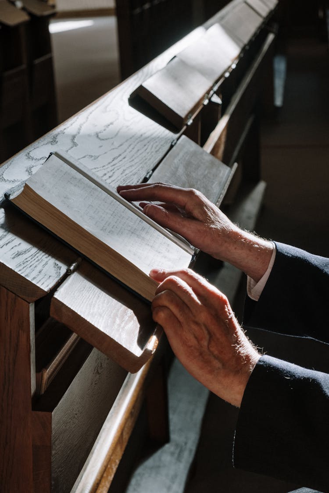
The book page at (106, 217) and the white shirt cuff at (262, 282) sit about 39.5 centimeters from each other.
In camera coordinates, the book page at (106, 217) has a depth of 89.5 centimeters.
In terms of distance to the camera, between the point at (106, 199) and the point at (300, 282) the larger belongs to the point at (300, 282).
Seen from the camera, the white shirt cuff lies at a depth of 123.2 centimeters.
